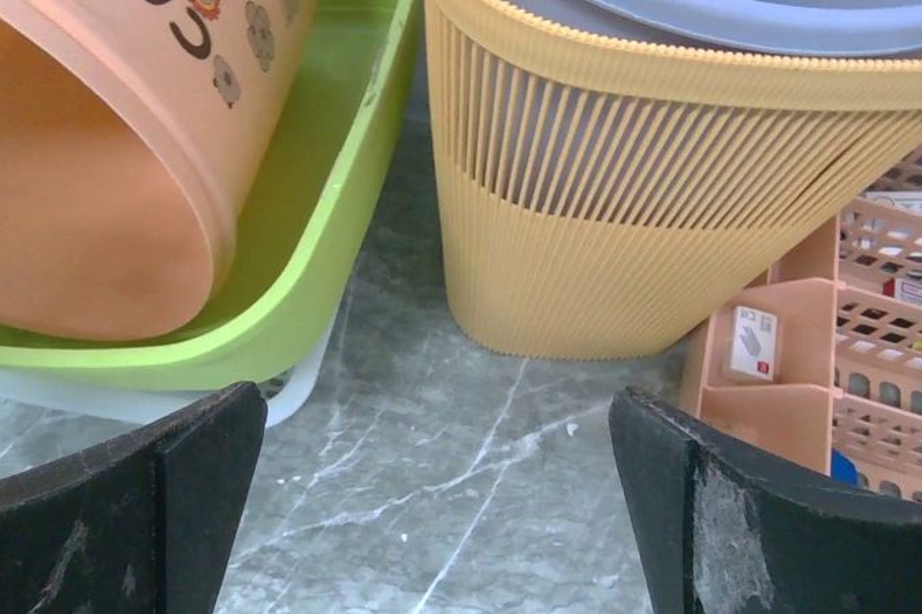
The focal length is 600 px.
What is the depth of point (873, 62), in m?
0.179
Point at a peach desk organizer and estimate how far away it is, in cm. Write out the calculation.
Pixel: (872, 348)
Endpoints: (852, 459), (893, 208)
Apparent size = √((893 − 852)² + (459 − 208)²) = 254 px
Physical size ≈ 18.5 cm
Depth = focal length × physical size ÷ apparent size = 600 × 18.5 ÷ 254 = 43.7 cm
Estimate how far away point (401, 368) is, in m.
0.449
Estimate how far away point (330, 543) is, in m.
0.394
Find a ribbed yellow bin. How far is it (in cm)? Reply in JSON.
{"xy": [646, 163], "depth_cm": 23.0}
